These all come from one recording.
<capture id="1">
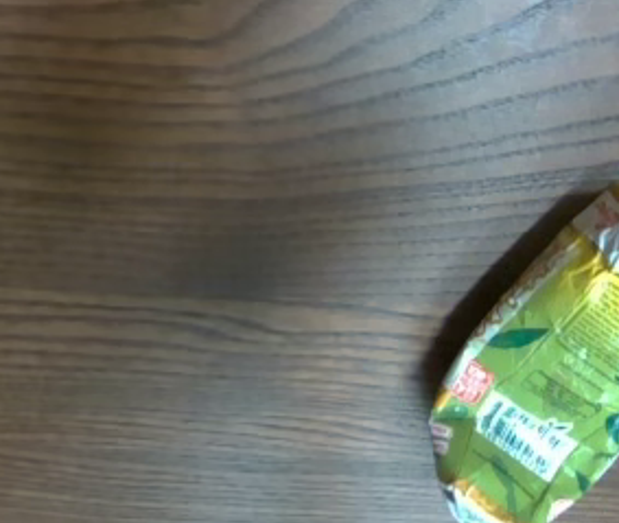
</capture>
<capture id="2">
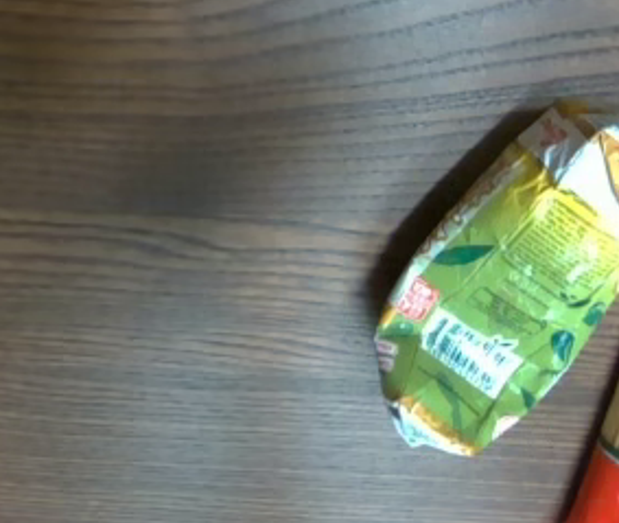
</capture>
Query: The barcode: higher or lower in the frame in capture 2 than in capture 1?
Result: Higher.
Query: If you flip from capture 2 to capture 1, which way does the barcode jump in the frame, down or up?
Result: Down.
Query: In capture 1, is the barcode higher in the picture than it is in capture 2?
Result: No.
